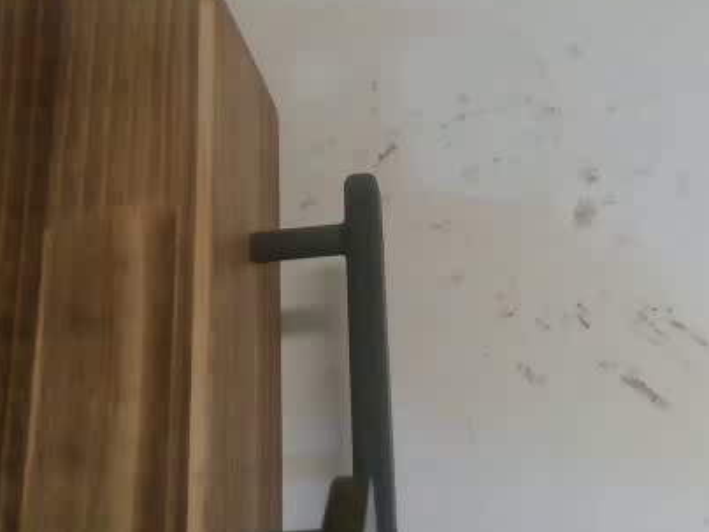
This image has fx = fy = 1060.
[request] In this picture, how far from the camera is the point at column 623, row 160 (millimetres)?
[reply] 507 millimetres
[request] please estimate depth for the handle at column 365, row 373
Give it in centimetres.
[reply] 42.5 centimetres
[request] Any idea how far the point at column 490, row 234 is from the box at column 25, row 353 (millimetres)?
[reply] 228 millimetres
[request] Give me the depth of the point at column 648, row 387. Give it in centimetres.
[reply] 46.0 centimetres
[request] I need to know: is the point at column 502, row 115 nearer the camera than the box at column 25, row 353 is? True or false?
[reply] False
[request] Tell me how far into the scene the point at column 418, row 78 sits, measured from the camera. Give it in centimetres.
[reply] 54.7 centimetres
